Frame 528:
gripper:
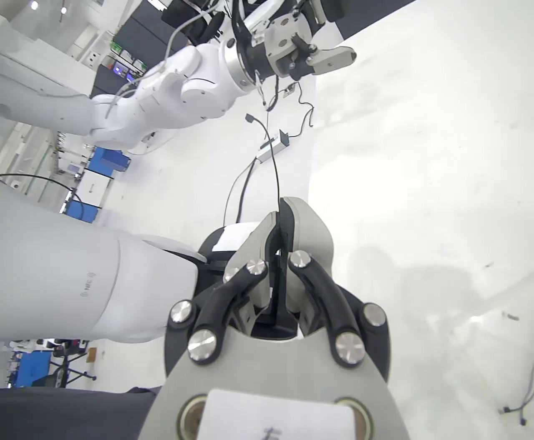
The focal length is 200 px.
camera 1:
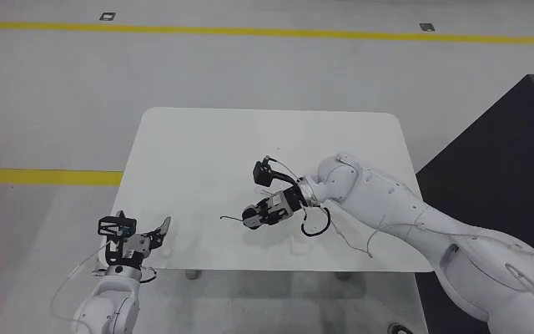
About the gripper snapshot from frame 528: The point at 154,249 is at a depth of 0.432 metres.
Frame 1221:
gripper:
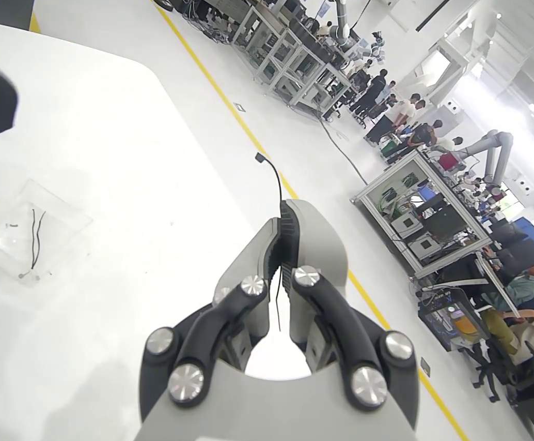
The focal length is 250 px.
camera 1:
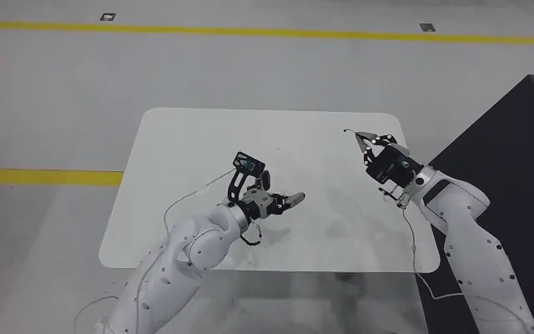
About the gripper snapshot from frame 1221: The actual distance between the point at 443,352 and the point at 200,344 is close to 3.151 metres.
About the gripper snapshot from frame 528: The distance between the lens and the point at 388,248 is 0.221 metres.
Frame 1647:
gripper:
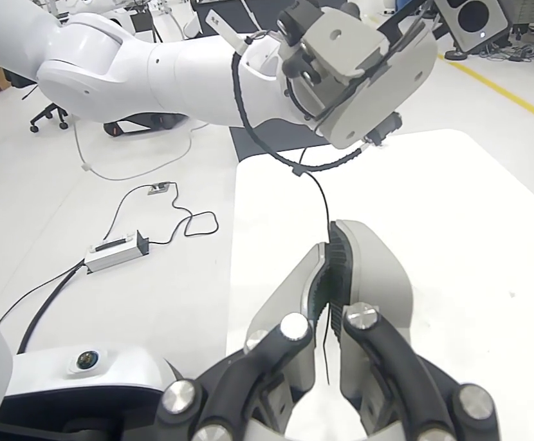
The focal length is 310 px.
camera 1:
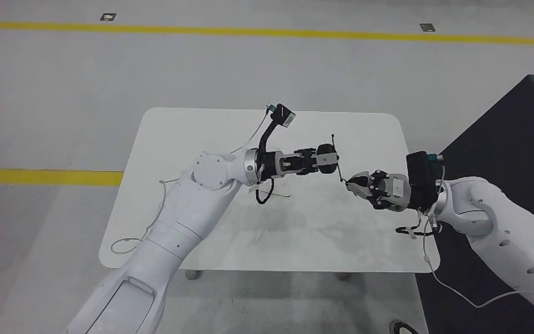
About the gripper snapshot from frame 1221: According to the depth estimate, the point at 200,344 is 0.066 metres from the camera.
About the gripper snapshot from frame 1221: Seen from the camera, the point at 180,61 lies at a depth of 2.480 metres.
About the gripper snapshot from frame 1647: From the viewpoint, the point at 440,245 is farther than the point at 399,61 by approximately 0.359 metres.
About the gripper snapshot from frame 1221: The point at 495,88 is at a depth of 4.325 metres.
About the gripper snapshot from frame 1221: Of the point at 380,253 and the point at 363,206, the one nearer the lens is the point at 380,253.
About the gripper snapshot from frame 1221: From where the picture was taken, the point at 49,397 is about 0.222 metres away.
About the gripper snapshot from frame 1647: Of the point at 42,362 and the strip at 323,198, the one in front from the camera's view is the strip at 323,198.
